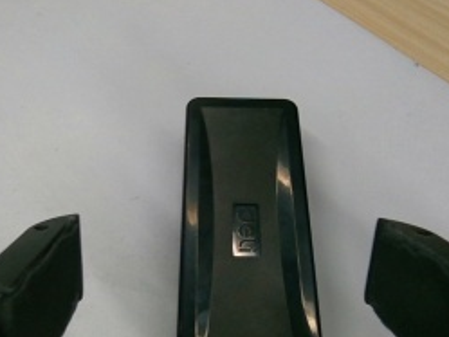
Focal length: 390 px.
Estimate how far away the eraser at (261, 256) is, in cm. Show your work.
Physical size ≈ 4.8 cm
Endpoints: (181, 256), (312, 256)
Size in pixels = 312 - 181 = 131 px
Distance from the camera = focal length · physical size / size in pixels = 390 · 4.8 / 131 = 14.3 cm
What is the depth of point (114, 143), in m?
0.197
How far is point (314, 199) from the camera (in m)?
0.183
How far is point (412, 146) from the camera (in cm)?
19.5
